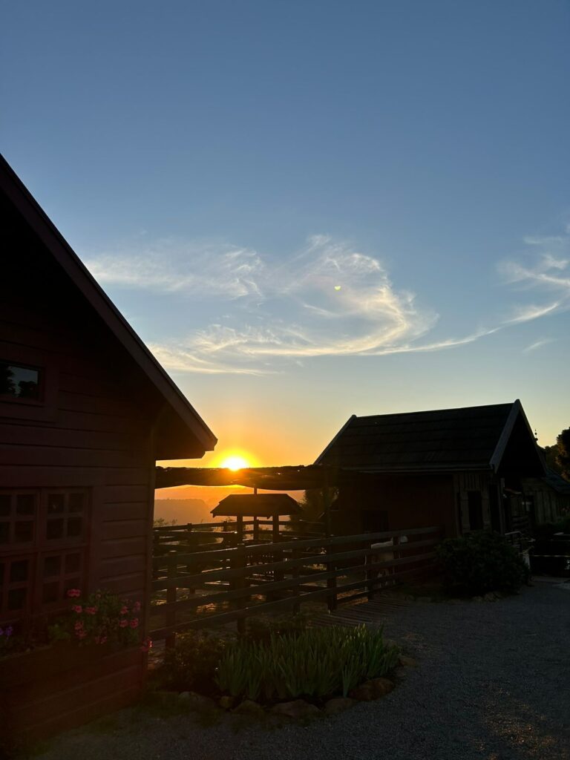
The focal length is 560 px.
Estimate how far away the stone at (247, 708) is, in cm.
622.3
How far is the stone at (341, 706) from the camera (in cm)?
637.9
